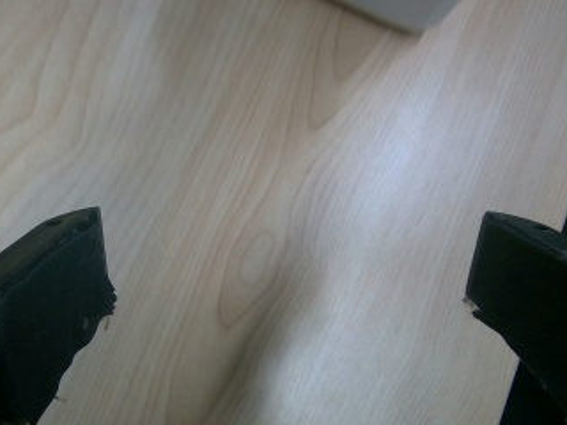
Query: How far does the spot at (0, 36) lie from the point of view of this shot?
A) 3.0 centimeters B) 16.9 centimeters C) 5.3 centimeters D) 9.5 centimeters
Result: B
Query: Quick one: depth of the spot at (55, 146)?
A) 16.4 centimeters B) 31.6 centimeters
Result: A
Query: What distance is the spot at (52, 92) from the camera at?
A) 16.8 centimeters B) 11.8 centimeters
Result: A
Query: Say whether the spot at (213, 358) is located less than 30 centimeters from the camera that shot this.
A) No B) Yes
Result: B
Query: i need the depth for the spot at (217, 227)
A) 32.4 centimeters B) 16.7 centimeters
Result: B
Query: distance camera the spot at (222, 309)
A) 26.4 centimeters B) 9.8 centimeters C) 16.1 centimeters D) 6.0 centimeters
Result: C
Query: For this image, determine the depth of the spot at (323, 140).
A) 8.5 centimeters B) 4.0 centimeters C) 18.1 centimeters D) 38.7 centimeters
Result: C
